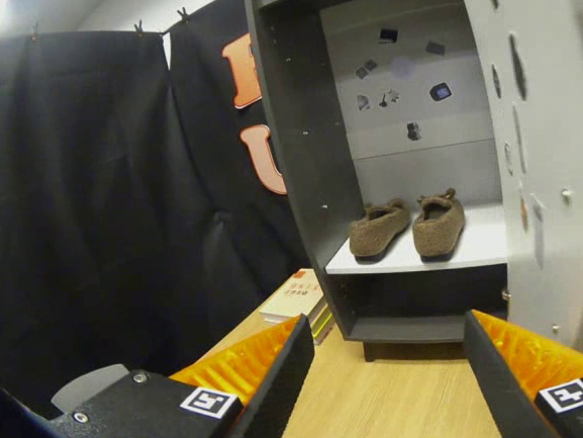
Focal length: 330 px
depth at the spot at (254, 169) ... 115.2 cm
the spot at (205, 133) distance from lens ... 117.9 cm
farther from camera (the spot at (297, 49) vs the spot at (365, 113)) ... the spot at (365, 113)
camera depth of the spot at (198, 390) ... 8.7 cm
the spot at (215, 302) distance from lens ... 124.2 cm
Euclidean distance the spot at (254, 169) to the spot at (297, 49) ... 61.5 cm
